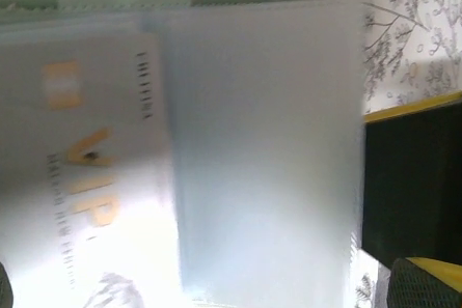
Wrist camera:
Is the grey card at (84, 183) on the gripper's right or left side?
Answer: left
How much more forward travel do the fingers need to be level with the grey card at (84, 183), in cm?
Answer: 2.1 cm
